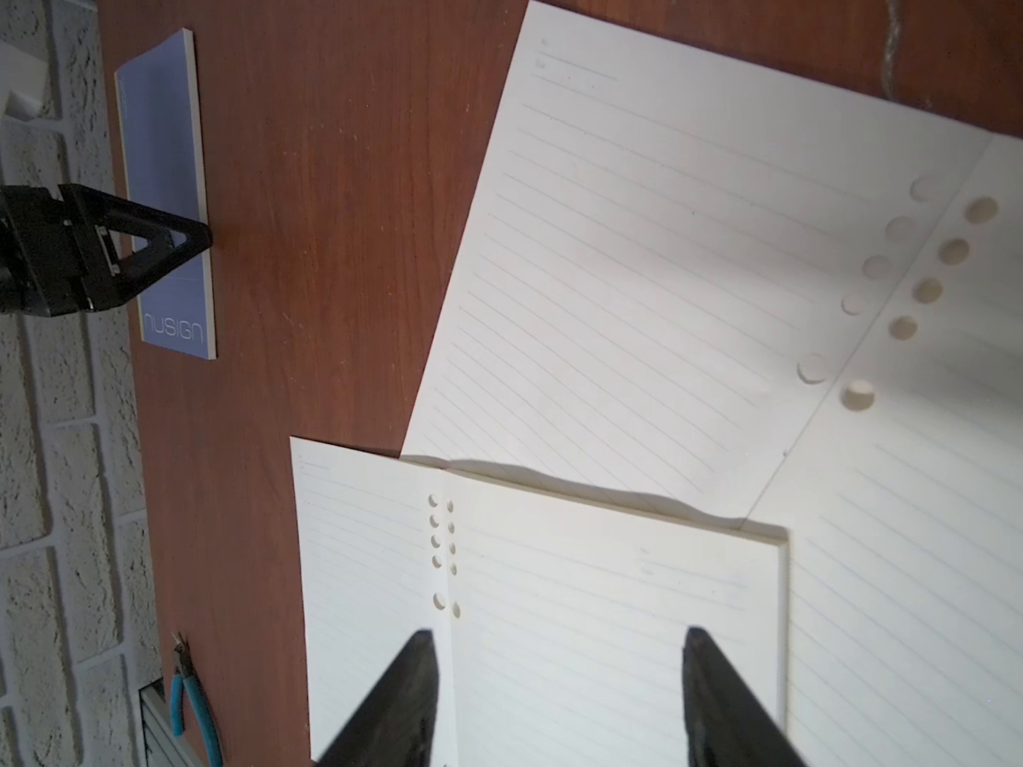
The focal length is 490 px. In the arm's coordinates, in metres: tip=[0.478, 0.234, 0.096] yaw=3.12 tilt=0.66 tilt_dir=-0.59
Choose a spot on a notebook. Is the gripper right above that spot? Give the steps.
Notebook: at (555, 591)
Going straight down, the gripper lands at: (702, 530)
Gap right in the picture ~ -0.061 m
Gap up in the picture ~ -0.039 m
Picture right, in the arm's axes = (cos(yaw), sin(yaw)) = (cos(3.12), sin(3.12)) = (-1.000, 0.022)
Picture up, in the arm's axes = (-sin(yaw), cos(yaw)) = (-0.022, -1.000)
Move = gap right * picture right + gap up * picture up = -0.061 * (-1.000, 0.022) + (-0.039) * (-0.022, -1.000) = (0.062, 0.038) m
New position = tip + move = (0.478, 0.234) + (0.062, 0.038) = (0.540, 0.272) m
Distance to move = sqrt(0.062**2 + 0.038**2) = 0.073 m
Lined up (within 0.02 m)? 0.073 >= 0.02, so no
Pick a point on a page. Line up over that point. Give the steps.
Page: at (1022, 497)
Going straight down, the gripper lands at: (702, 530)
Gap right in the picture ~ 0.075 m
Gap up in the picture ~ 0.025 m
Picture right, in the arm's axes = (cos(yaw), sin(yaw)) = (cos(3.12), sin(3.12)) = (-1.000, 0.022)
Picture up, in the arm's axes = (-sin(yaw), cos(yaw)) = (-0.022, -1.000)
Move = gap right * picture right + gap up * picture up = 0.075 * (-1.000, 0.022) + 0.025 * (-0.022, -1.000) = (-0.076, -0.023) m
New position = tip + move = (0.478, 0.234) + (-0.076, -0.023) = (0.402, 0.211) m
Distance to move = sqrt((-0.076)**2 + (-0.023)**2) = 0.079 m
Lined up before moving (within 0.02 m)? 0.079 >= 0.02, so no
